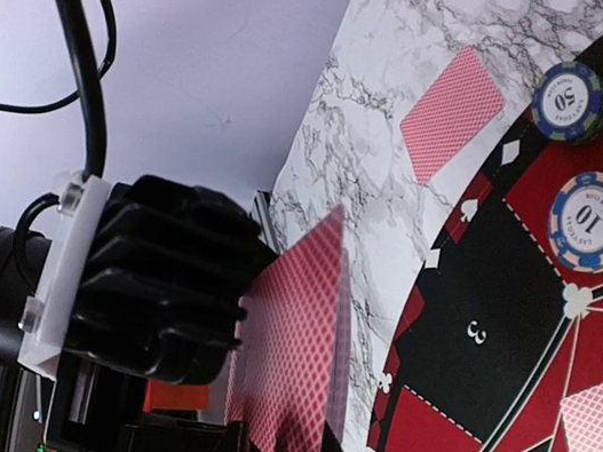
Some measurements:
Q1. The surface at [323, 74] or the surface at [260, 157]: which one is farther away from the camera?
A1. the surface at [260, 157]

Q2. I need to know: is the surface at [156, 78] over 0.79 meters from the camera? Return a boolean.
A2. false

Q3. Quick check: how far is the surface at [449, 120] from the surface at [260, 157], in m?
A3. 0.395 meters

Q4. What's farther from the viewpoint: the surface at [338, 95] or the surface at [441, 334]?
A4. the surface at [338, 95]

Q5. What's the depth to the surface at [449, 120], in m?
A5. 0.248 meters

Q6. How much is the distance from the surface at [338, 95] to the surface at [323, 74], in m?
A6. 0.063 meters

